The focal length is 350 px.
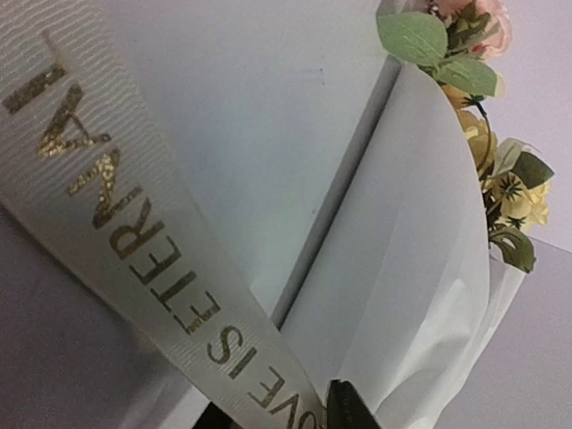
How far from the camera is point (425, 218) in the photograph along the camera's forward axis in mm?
141

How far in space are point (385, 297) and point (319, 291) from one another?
0.03m

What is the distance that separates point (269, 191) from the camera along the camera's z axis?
0.323ft

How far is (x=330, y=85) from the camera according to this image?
112 mm

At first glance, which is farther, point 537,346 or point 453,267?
point 537,346

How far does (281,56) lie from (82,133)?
54 mm

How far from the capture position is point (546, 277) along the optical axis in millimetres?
698

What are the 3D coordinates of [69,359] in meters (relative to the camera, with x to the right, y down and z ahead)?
(-0.038, 0.025, 0.050)

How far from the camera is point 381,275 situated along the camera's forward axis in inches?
5.41

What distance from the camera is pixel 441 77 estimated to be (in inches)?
6.73

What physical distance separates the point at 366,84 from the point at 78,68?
134 millimetres

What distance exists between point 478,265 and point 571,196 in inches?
25.12

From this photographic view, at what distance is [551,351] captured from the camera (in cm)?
61.9

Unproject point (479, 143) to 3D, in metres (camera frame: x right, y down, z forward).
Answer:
(0.131, -0.048, 0.212)

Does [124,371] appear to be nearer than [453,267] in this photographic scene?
Yes

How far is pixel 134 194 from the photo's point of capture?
0.165 ft

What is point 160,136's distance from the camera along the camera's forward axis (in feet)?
0.17

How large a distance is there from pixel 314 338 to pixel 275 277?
3.3 centimetres

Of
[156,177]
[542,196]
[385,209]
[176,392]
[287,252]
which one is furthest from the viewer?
[542,196]

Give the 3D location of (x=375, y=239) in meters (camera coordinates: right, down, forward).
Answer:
(0.037, 0.010, 0.144)

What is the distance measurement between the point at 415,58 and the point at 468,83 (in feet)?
0.14

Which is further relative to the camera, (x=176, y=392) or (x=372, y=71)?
(x=372, y=71)

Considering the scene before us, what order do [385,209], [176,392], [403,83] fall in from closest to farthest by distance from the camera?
[176,392] → [385,209] → [403,83]
